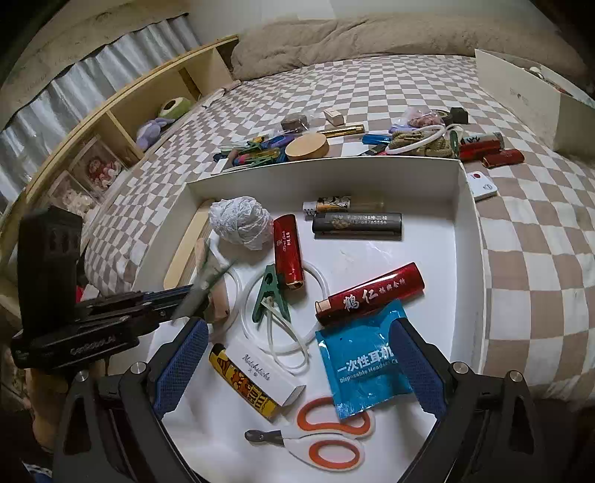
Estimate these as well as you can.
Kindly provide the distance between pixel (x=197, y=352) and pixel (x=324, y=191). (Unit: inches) About 7.1 in.
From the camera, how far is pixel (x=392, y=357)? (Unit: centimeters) About 12.4 cm.
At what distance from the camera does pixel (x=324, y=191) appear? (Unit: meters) About 0.217 m.
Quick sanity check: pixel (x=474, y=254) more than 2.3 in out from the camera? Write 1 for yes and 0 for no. 1
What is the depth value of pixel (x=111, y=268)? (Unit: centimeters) About 33.6 cm.
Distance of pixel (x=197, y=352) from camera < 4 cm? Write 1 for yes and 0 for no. 0
